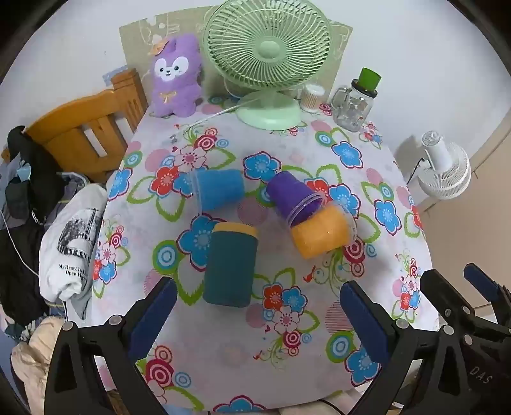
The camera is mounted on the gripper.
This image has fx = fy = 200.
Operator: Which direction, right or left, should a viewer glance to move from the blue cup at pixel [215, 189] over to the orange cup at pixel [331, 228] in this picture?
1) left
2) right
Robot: 2
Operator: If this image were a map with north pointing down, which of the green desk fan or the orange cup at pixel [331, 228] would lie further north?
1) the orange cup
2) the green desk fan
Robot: 1
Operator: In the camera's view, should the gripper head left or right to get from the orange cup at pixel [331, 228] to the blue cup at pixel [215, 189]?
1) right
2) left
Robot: 2
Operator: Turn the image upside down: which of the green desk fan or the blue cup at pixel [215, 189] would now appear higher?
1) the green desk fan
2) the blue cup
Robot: 2
